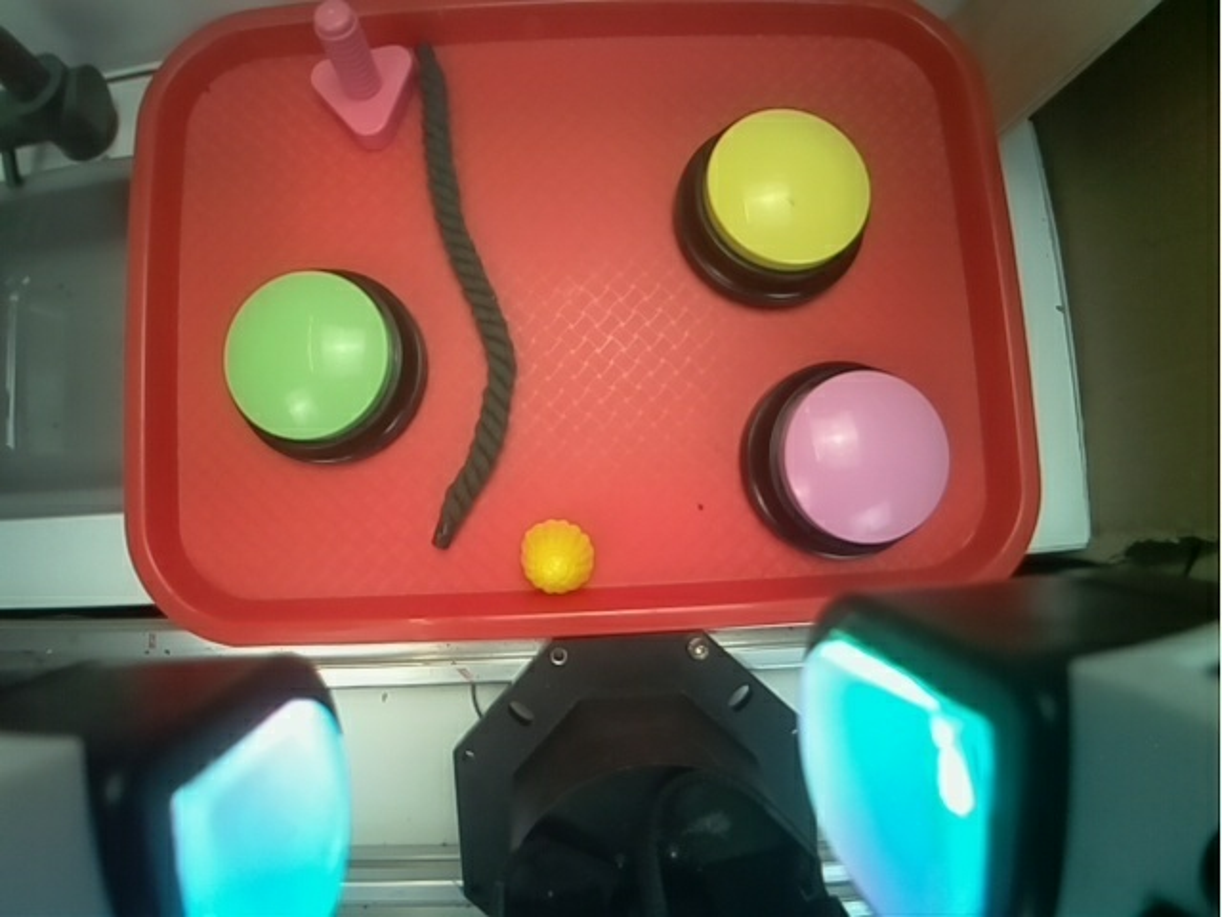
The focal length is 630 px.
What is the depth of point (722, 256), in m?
0.274
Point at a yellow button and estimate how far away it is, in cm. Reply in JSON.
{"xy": [787, 186], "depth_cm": 26.3}
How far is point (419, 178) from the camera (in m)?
0.297
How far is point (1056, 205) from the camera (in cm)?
29.9
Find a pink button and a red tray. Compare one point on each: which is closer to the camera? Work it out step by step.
Pink button: at (863, 455), depth ≈ 25.1 cm
Red tray: at (631, 516), depth ≈ 28.7 cm
Compare the depths: 25.1 < 28.7
Closer: pink button
